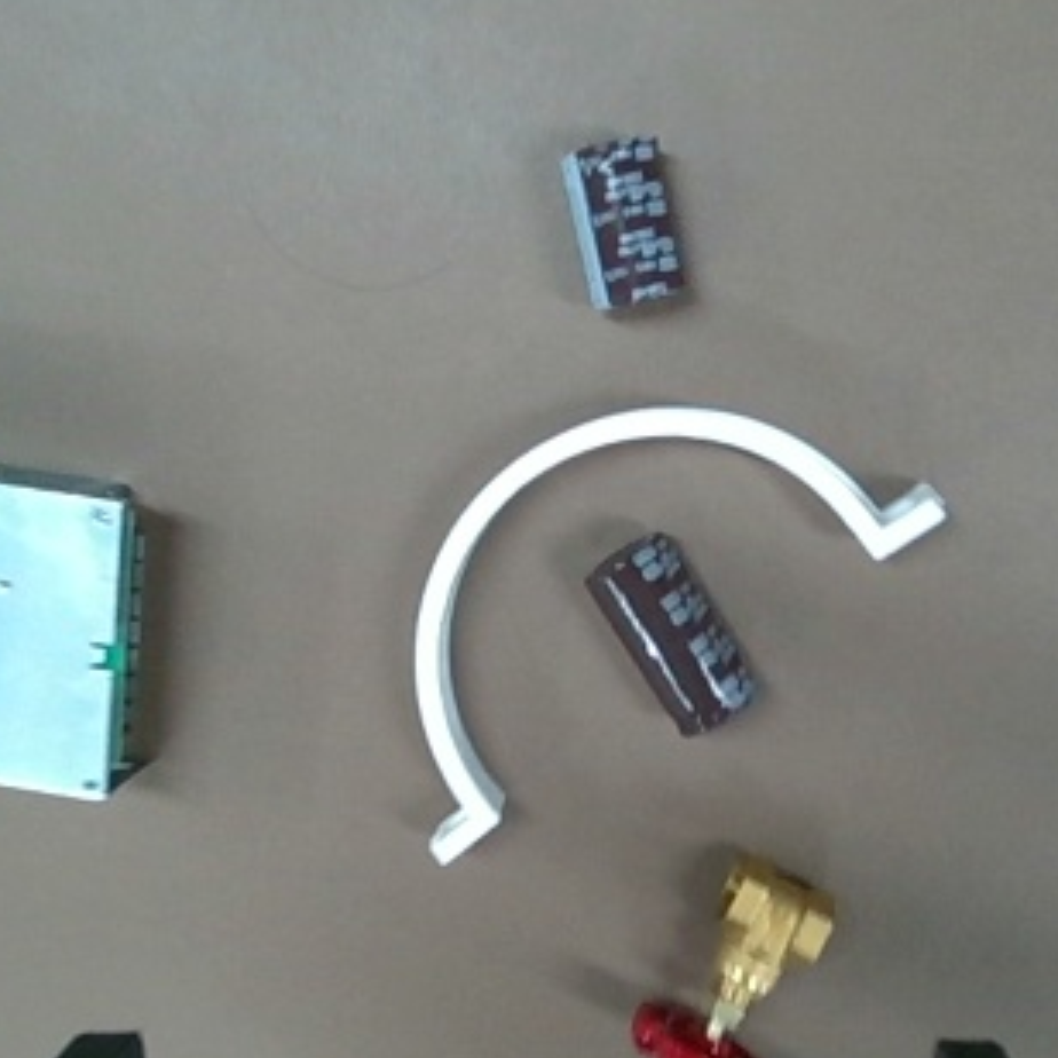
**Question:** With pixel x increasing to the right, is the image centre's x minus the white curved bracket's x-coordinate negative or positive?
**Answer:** Negative

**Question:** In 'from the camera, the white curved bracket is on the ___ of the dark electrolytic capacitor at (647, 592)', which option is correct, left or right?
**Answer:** Right

